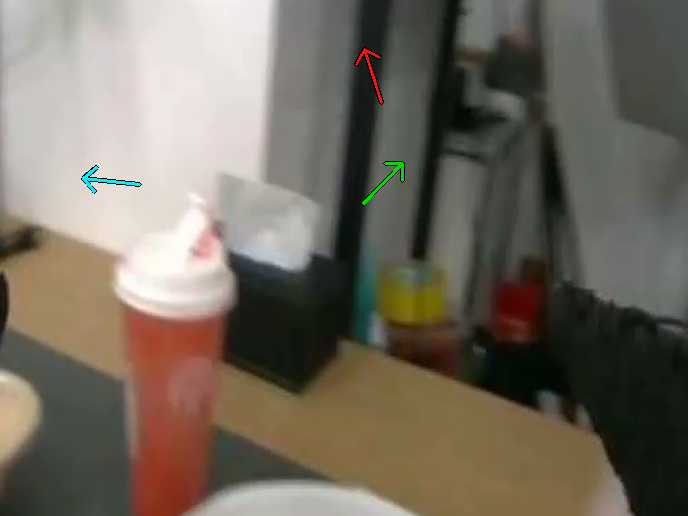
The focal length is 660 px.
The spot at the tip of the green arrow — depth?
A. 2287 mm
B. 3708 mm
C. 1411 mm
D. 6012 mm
C. 1411 mm
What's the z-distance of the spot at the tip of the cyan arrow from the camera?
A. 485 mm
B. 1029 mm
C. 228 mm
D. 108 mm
B. 1029 mm
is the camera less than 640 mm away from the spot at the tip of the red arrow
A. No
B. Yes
A. No
